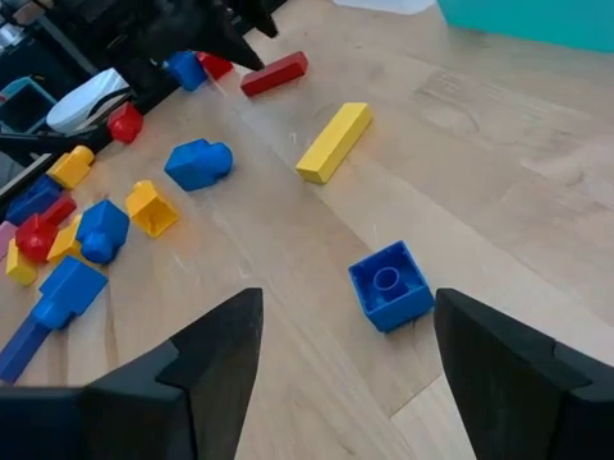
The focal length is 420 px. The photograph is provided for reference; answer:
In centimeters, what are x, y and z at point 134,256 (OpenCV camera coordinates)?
(-15.5, 2.4, 37.7)

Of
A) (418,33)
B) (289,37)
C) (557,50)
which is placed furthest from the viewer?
(289,37)

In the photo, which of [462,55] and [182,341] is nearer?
[182,341]

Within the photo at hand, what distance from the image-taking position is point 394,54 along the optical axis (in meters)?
0.37

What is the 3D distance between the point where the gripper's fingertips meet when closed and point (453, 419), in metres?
0.10

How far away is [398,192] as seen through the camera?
26.5 cm

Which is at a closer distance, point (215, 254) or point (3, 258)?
point (215, 254)

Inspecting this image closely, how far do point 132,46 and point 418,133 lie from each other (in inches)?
17.95

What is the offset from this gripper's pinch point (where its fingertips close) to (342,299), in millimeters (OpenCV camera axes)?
(8, 20, 126)

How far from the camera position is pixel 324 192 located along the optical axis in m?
0.30

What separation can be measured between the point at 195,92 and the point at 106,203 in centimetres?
22.7

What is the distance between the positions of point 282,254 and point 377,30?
26.3 cm

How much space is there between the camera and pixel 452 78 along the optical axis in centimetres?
30.7

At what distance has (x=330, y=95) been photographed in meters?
0.38

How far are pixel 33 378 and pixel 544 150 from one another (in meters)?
0.41

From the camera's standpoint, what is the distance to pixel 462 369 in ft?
0.30

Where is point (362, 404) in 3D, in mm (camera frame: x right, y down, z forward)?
(26, 81, 193)

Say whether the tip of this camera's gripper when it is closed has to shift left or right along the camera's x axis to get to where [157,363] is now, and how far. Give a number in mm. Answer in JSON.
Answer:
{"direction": "left", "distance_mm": 35}

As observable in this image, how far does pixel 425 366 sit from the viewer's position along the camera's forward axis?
19.0 centimetres

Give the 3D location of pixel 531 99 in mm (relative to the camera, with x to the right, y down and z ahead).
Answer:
(140, -82, 257)

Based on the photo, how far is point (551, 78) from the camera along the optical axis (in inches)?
10.20

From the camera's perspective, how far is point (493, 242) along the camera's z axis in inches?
8.31

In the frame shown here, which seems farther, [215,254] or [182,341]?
[215,254]

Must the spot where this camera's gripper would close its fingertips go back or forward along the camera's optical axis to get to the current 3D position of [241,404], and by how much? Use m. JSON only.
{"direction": "back", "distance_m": 0.022}

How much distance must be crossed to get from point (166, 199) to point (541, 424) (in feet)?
1.20

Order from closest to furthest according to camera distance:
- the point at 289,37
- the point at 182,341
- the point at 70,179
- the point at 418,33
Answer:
the point at 182,341, the point at 418,33, the point at 289,37, the point at 70,179
